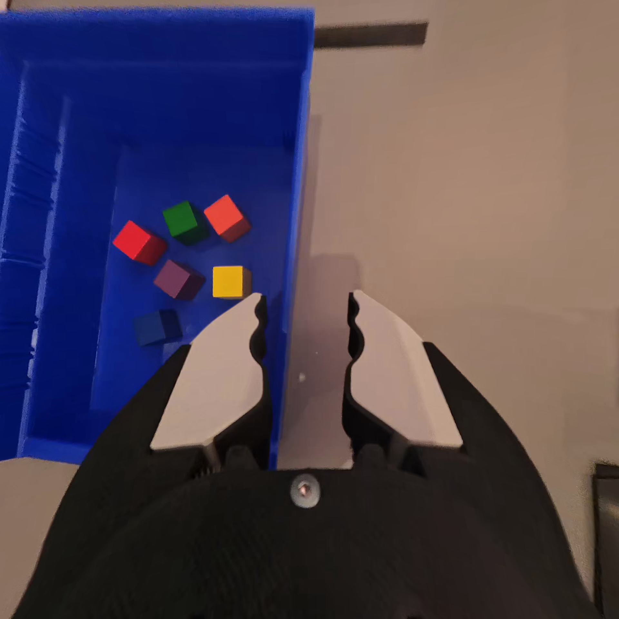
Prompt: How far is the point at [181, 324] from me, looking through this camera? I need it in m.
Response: About 0.24 m.

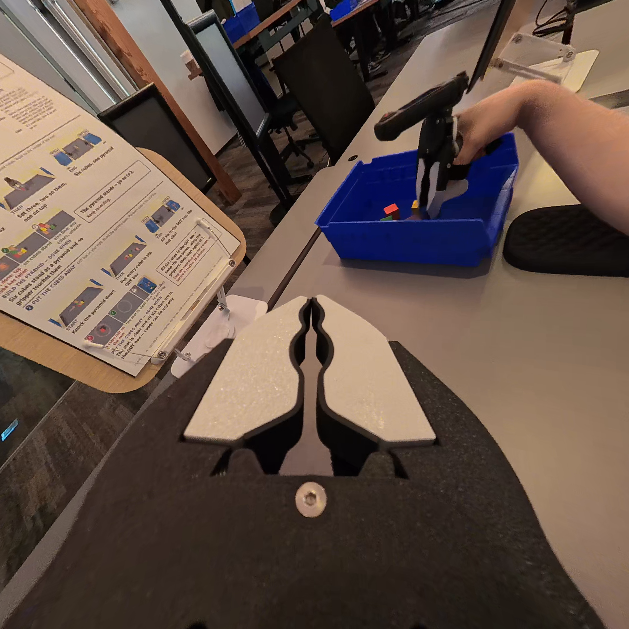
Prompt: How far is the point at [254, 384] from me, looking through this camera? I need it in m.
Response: About 0.08 m.

